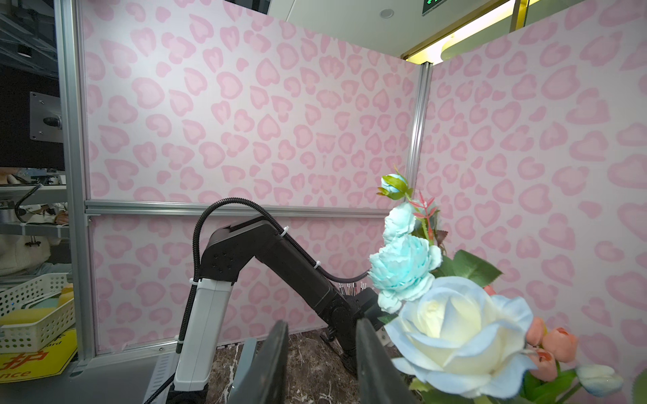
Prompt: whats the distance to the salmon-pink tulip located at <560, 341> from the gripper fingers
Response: 42.8 cm.

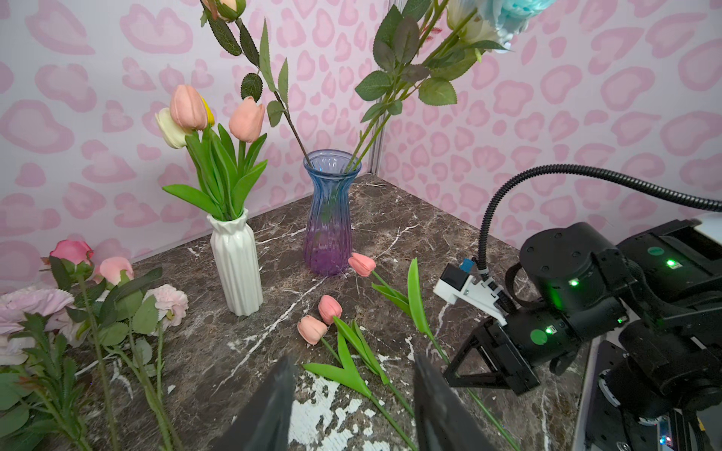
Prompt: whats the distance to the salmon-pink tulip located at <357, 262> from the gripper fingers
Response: 34.5 cm.

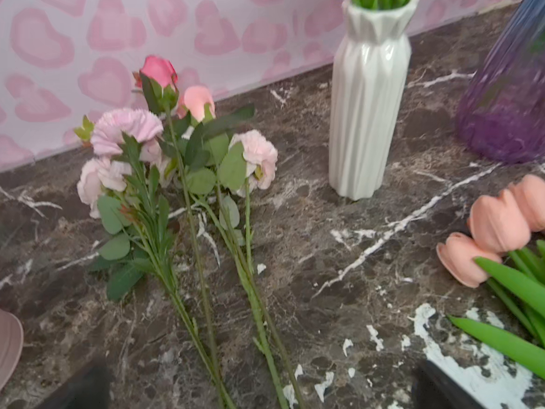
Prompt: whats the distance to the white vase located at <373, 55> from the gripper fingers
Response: 22.3 cm.

